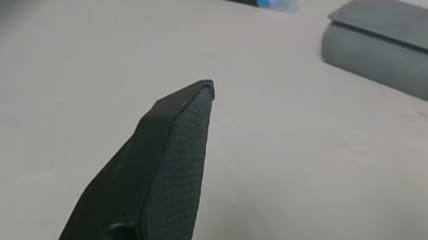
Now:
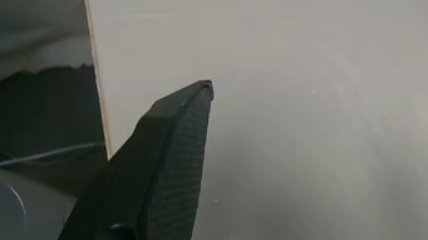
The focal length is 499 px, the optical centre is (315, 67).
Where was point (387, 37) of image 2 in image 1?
[278, 126]
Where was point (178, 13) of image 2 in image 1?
[66, 163]
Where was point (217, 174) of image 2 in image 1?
out of view
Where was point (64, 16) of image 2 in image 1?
hidden
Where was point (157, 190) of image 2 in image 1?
on the gripper
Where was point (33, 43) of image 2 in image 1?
out of view
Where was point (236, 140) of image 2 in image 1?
out of view
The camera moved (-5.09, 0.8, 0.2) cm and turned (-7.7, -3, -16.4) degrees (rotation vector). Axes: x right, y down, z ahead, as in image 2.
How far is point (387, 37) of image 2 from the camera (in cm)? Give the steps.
In image 1: (278, 126)
Lens distortion: small
Without the rotation = (278, 126) rotated by (7.7, 3, 16.4) degrees = (298, 50)
Parallax in x = 298 - 387 = -89 px
Pixels from centre = 298 - 315 = -17 px
Depth = (focal length · move right - pixels from centre · move ahead) / parallax = (499 · (-5.09) - (-17) · 0.2) / (-89) = (-2539.91 - (-3.4)) / (-89) = -2536.51 / (-89) = 28.5 cm
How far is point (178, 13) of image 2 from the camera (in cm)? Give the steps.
In image 1: (66, 163)
Lens distortion: small
Without the rotation = (66, 163) rotated by (7.7, 3, 16.4) degrees = (92, 26)
Parallax in x = 92 - 178 = -86 px
Pixels from centre = 92 - 315 = -223 px
Depth = (focal length · move right - pixels from centre · move ahead) / parallax = (499 · (-5.09) - (-223) · 0.2) / (-86) = (-2539.91 - (-44.6)) / (-86) = -2495.31 / (-86) = 29.0 cm
